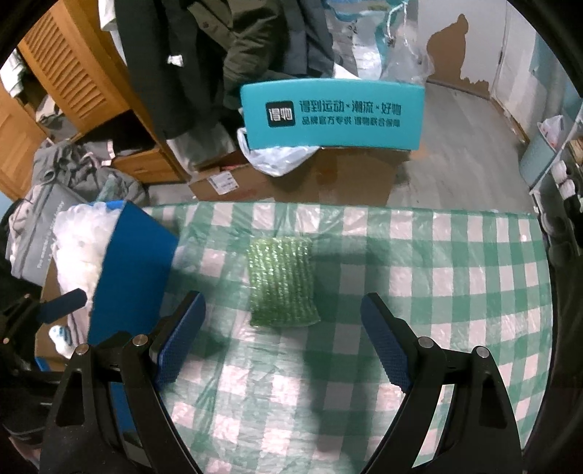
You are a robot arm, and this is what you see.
Question: Where in the image can you see the green checked tablecloth?
Answer: [419, 277]

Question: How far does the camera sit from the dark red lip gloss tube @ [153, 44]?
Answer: I don't see the dark red lip gloss tube anywhere in the frame.

